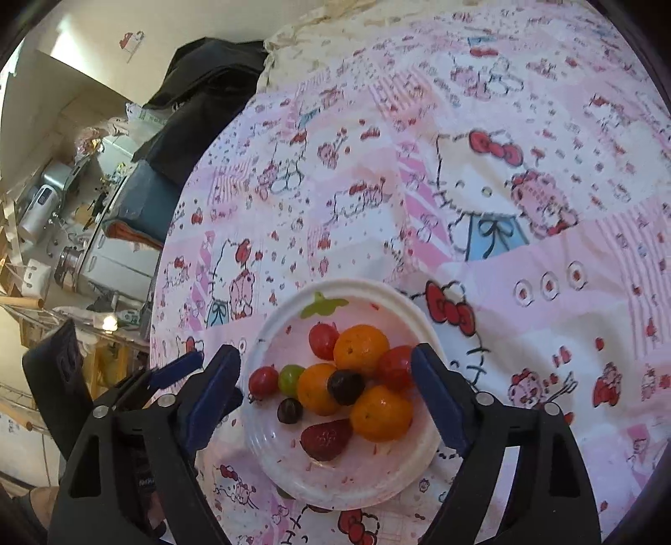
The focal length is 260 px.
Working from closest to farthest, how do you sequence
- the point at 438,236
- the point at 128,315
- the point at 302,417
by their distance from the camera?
the point at 438,236
the point at 302,417
the point at 128,315

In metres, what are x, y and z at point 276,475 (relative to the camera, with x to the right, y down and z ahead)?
(-0.043, 0.176, 0.179)

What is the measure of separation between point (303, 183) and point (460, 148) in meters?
0.202

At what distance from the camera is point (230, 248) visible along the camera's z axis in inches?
14.31

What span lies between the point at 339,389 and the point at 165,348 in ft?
1.119

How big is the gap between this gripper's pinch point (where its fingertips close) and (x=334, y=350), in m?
0.068

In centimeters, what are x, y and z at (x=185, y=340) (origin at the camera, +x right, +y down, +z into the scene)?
(-20.3, 9.0, 33.1)

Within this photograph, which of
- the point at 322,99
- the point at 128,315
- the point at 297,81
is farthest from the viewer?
the point at 128,315

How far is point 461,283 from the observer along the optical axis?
15.7 centimetres

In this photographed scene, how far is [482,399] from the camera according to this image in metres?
0.069

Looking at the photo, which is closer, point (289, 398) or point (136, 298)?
point (289, 398)

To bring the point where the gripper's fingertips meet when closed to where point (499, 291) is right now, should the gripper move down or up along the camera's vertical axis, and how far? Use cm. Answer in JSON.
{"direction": "up", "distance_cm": 2.8}

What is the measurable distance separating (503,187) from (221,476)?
41.5 centimetres

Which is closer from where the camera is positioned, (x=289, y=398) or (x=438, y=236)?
(x=438, y=236)

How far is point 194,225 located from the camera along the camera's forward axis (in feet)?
1.363

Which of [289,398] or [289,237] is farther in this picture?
[289,237]

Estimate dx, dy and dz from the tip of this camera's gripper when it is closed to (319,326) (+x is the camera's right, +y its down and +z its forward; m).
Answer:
(-0.006, 0.005, 0.094)

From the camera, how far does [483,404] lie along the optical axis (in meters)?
0.066

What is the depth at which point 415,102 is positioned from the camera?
0.247 m

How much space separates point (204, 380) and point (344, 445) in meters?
0.148

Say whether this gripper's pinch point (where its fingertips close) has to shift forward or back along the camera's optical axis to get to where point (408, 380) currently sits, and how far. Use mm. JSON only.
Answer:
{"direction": "forward", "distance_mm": 24}

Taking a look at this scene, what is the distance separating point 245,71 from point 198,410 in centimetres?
111.0

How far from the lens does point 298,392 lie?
19.6 centimetres

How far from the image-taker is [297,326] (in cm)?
25.0

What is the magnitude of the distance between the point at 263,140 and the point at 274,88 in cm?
32.3

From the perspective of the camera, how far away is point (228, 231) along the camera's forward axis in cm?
37.9

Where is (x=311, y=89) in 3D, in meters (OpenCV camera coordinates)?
(-0.031, -0.432, 0.475)
